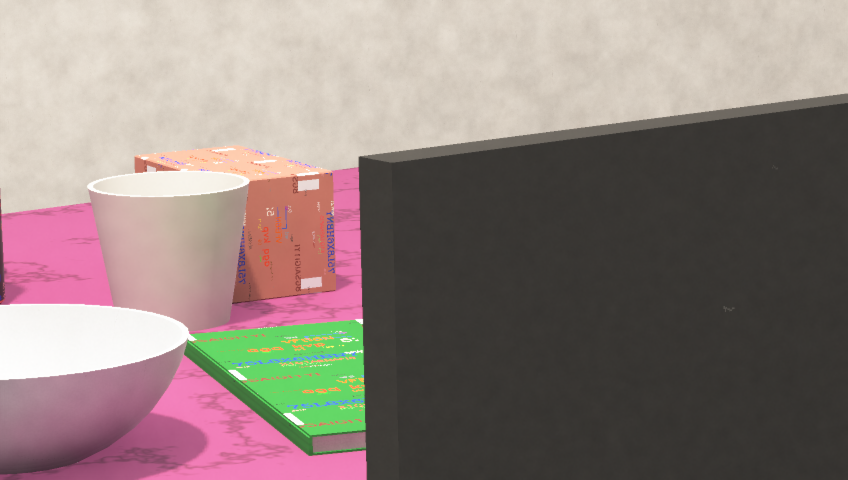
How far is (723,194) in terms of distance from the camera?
1.17 m

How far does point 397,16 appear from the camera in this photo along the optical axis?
15.964ft

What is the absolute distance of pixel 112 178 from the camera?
1.80 metres

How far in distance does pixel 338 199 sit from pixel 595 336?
3.498 feet

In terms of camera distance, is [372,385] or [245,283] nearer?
[372,385]

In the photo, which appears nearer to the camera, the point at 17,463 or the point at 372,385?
the point at 372,385

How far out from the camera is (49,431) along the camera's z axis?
4.638ft

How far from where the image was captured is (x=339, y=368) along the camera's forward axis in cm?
160.9

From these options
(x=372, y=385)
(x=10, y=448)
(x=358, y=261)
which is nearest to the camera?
(x=372, y=385)

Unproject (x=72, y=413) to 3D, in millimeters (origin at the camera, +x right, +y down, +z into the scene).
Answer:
(-159, 78, 1411)

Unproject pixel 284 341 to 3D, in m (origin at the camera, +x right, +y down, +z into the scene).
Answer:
(-0.075, 0.055, 1.678)

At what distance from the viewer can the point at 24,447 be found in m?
1.42

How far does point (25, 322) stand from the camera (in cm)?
155.6

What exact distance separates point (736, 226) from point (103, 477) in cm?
39.1

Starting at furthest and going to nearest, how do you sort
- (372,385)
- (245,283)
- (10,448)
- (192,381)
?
(245,283)
(192,381)
(10,448)
(372,385)

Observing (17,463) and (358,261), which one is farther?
(358,261)

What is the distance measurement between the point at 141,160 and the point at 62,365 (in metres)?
0.39

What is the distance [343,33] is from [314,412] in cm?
333.8

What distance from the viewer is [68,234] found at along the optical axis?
6.825 ft

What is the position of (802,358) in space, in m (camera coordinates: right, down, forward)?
(0.146, 0.046, 1.203)

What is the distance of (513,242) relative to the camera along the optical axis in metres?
1.11

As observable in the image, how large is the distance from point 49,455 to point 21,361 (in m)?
0.13

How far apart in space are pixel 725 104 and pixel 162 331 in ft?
12.22
